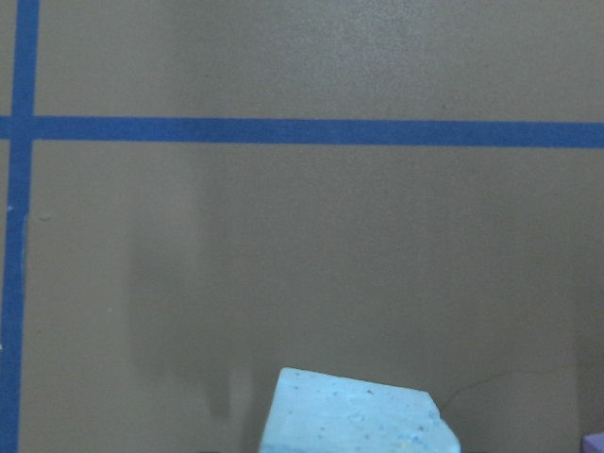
Question: Find the depth of point (18, 322). In millimetres, please. Leave out the unit.
Answer: 184

Question: camera to point (60, 24) distance pls
In millimetres, please. Leave out the unit.
Answer: 185

Question: Compute the depth of point (550, 214) in camera coordinates. In millimetres, please. Leave out the unit.
Answer: 172

Question: Is point (523, 275) more distant from the camera than 200 millimeters? Answer yes or no.
Answer: no

Question: What is the depth value of point (264, 218)? In millimetres, please. Leave out the unit.
Answer: 178

Question: From this vantage point, how far off is point (232, 272)? In millimetres, please. Leave out the unit.
Answer: 179

